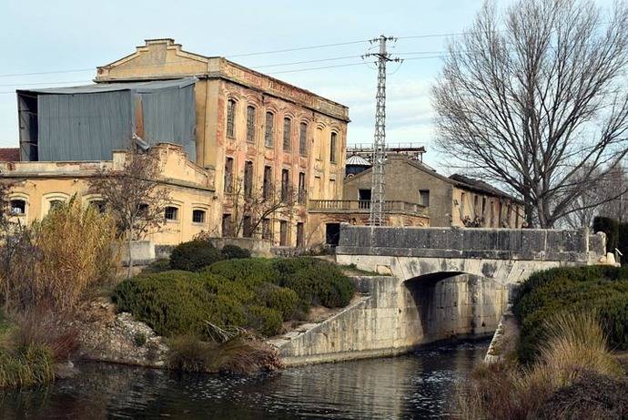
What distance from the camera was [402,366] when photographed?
2975 cm

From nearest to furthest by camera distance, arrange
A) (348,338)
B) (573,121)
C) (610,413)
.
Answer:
(610,413)
(348,338)
(573,121)

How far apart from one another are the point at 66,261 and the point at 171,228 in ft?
51.6

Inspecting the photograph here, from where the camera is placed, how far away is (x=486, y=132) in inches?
1548

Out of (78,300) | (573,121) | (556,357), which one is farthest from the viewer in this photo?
(573,121)

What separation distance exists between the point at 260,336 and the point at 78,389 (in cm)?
692

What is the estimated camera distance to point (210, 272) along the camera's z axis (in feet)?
97.9

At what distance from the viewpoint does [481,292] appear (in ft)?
145

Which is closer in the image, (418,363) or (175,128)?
(418,363)

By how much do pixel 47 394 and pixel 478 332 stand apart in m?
27.0

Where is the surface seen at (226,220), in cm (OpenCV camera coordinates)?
(-453, 56, 4744)

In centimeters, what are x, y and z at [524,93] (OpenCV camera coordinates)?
(883, -488, 3853)

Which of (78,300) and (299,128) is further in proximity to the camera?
(299,128)

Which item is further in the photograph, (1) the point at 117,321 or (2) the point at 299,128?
(2) the point at 299,128

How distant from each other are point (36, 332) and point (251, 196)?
27732 mm

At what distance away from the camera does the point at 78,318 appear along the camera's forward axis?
25.5 meters

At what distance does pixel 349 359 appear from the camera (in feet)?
99.1

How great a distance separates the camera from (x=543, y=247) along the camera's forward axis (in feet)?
103

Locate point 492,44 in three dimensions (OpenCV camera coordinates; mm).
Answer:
(7604, -7043, 39094)

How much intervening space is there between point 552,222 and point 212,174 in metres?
16.5

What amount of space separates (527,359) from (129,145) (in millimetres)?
24632

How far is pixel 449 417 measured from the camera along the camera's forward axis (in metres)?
18.1

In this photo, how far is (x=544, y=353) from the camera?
1866 cm
